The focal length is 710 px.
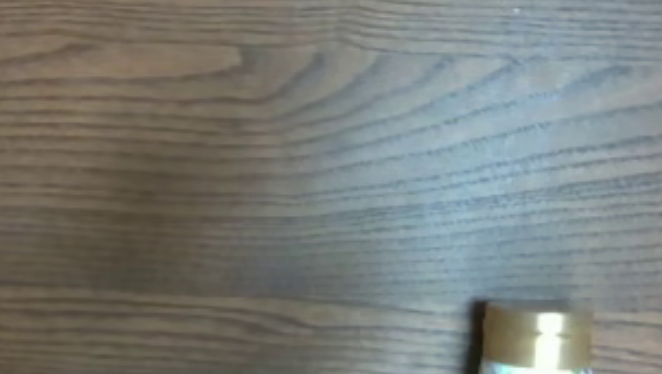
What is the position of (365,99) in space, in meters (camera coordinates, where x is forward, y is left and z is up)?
(0.362, -0.017, 0.042)

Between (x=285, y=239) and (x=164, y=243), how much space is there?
61mm

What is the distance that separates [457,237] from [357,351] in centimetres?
7.7

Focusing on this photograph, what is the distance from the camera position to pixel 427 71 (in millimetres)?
363

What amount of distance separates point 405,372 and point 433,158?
0.358 feet

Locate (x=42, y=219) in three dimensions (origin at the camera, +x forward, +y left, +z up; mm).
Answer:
(358, 149, -17)

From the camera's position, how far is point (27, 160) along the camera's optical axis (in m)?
0.359

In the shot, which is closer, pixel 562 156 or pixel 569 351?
pixel 569 351

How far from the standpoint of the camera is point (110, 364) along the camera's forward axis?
0.356 meters

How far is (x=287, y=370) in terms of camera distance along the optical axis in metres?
0.356

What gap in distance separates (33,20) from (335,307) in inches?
8.28

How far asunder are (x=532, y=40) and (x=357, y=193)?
0.114m

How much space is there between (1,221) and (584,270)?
0.978ft

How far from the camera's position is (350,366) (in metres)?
0.357

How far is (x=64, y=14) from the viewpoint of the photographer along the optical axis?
362mm

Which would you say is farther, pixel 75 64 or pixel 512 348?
pixel 75 64

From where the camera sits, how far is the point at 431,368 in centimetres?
35.7

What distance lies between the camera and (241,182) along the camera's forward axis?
14.15 inches

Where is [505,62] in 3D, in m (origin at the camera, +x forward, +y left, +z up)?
(0.363, -0.085, 0.060)

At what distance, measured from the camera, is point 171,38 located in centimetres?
36.2

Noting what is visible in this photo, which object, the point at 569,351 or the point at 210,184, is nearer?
the point at 569,351
